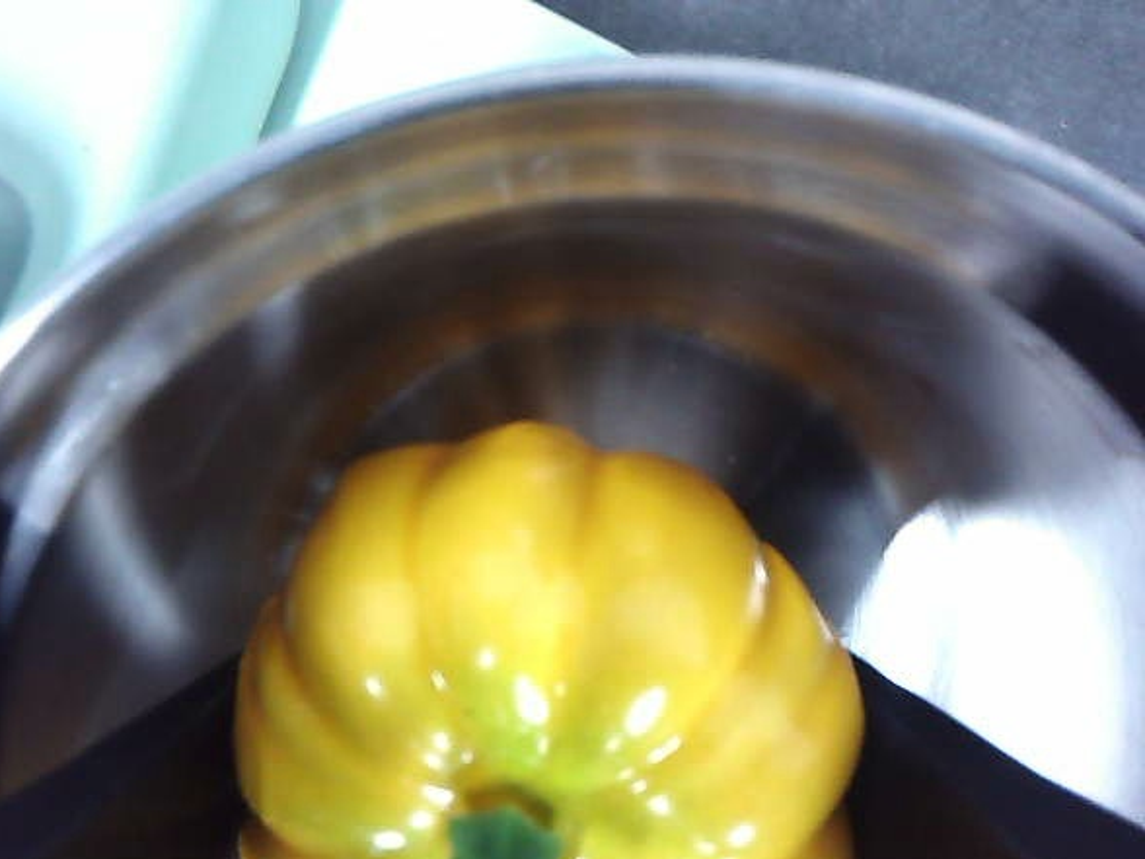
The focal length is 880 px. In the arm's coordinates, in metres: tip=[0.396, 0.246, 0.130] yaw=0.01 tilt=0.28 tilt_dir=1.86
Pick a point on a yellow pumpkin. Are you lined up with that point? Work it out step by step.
Yellow pumpkin: at (542, 624)
Where the gripper would land: (544, 676)
Offset right in the picture ≈ 0.002 m
Offset up in the picture ≈ 0.019 m
Picture right, in the arm's axes = (cos(yaw), sin(yaw)) = (cos(0.01), sin(0.01)) = (1.000, 0.010)
Picture up, in the arm's axes = (-sin(yaw), cos(yaw)) = (-0.010, 1.000)
Move = offset right · picture right + offset up · picture up = 0.002 · (1.000, 0.010) + 0.019 · (-0.010, 1.000) = (0.002, 0.019) m
New position = tip + move = (0.396, 0.246) + (0.002, 0.019) = (0.398, 0.265) m
Distance to move = √(0.002² + 0.019²) = 0.019 m
Lined up (within 0.02 m)? 0.019 < 0.02, so yes
